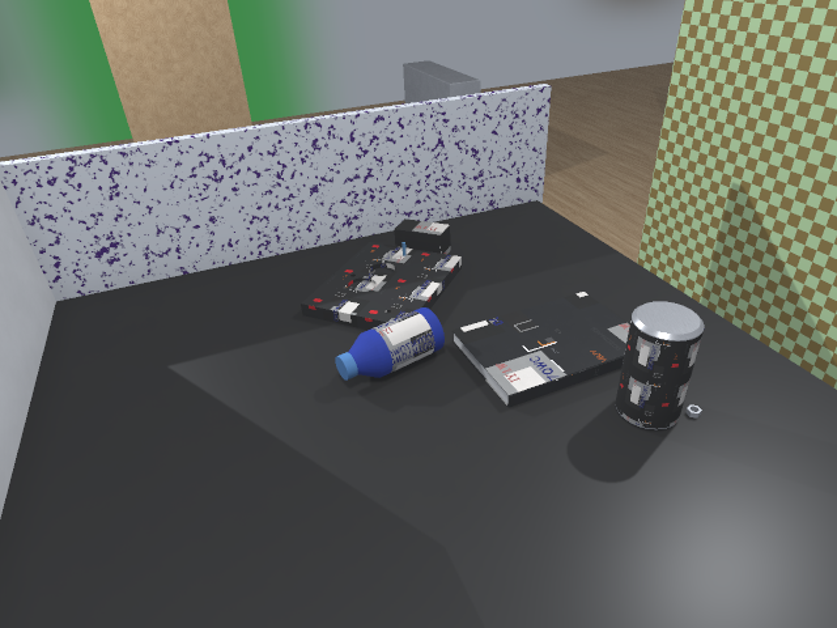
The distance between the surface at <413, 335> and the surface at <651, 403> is 26.9 cm.
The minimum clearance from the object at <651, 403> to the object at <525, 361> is 3.7 cm.
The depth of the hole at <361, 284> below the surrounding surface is 0.5 cm.
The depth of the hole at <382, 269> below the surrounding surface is 0.8 cm.
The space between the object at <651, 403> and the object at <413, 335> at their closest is 20.8 cm.
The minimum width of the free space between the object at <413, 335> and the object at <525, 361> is 2.3 cm.
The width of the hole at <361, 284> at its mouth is 4.2 cm.
